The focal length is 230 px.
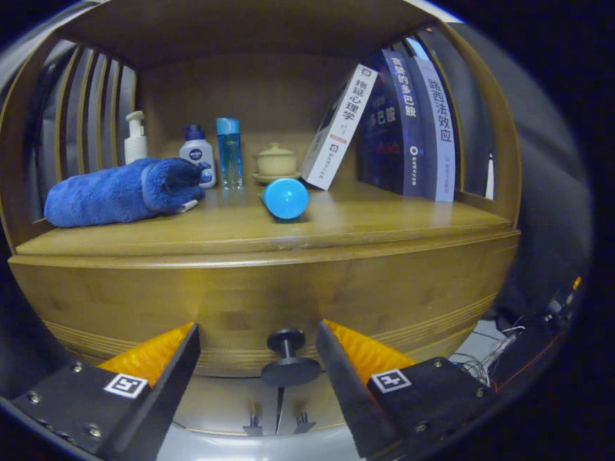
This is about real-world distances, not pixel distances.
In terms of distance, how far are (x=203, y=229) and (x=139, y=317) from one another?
0.086m

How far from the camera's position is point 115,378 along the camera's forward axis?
0.047 m

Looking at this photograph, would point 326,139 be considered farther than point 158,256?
Yes

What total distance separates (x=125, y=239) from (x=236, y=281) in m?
0.091

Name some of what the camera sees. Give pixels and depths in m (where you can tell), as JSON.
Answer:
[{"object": "dark round mushroom-shaped knob", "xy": [288, 358]}, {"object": "wooden countertop", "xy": [381, 224], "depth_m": 0.170}, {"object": "rolled blue towel", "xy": [119, 192], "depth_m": 0.148}]

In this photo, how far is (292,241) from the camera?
13.9 centimetres

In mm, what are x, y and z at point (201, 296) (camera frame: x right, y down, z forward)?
(-61, 45, 121)

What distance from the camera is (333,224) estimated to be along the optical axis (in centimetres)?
16.6

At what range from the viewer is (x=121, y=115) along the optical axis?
27.7 cm

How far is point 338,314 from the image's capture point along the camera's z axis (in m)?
0.146

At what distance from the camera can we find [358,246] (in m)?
0.147

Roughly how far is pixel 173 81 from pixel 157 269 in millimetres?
503

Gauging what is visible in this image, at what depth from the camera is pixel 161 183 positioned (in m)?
0.168

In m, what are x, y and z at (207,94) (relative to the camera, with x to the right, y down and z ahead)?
(-0.189, -0.335, 0.375)

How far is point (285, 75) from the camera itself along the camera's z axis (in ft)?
1.307

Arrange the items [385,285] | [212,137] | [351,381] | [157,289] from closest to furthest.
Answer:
[351,381] < [157,289] < [385,285] < [212,137]

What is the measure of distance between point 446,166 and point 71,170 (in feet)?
1.624

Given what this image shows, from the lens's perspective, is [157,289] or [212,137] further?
[212,137]
